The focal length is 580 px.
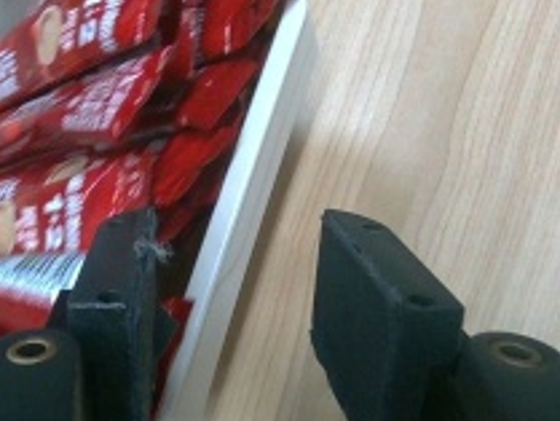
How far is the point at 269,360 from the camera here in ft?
0.592

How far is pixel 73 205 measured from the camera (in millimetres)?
130

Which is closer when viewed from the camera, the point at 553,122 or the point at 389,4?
the point at 553,122

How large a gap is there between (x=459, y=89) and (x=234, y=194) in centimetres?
9.5

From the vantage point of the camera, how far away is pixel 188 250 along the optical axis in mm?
144

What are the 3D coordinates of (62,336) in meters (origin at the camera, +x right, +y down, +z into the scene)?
(-0.028, 0.016, 0.070)

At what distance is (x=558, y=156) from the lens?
17.8 centimetres

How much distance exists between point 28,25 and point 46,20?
0.013m

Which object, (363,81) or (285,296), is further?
(363,81)

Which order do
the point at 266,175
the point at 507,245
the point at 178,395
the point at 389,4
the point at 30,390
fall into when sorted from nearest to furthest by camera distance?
the point at 30,390 < the point at 178,395 < the point at 266,175 < the point at 507,245 < the point at 389,4

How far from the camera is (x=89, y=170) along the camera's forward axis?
0.432ft

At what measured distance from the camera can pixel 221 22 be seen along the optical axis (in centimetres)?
14.2

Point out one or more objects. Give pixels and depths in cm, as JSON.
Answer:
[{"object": "red wrappers", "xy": [73, 122], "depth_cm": 13.6}]

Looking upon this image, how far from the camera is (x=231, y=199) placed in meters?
0.140

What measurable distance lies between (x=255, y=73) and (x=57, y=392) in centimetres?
10.9

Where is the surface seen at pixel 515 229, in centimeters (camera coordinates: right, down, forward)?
(6.4, 0.6, 17.3)

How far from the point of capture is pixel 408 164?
0.633 ft

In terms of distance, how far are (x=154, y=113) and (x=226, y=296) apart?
0.048 metres
